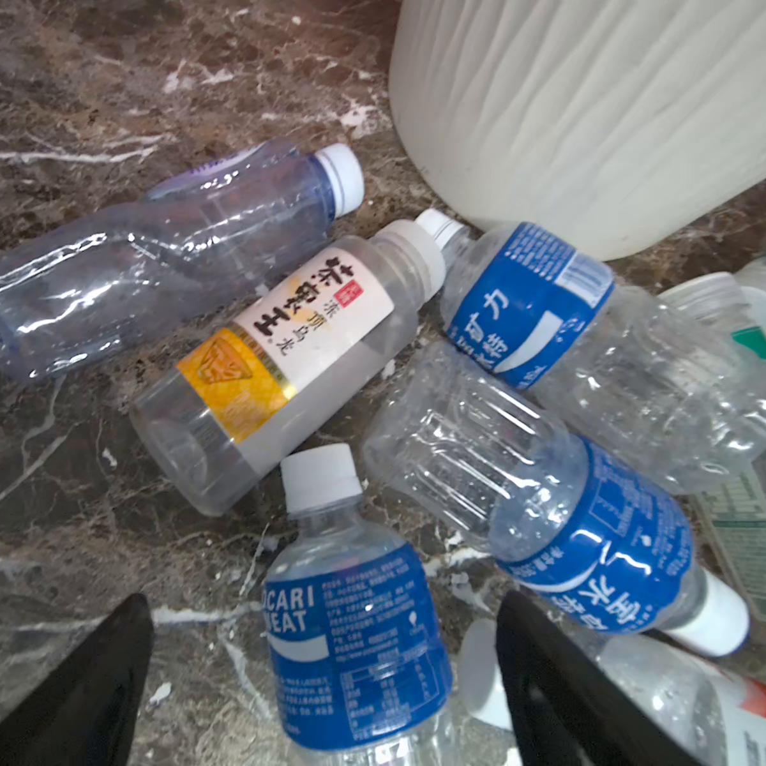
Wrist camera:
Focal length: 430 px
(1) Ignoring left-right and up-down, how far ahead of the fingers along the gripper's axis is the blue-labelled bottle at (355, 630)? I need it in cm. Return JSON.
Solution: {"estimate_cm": 2.6}
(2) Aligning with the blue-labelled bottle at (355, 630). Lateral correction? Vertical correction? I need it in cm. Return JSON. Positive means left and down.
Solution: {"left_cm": -1.3, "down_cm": 4.3}
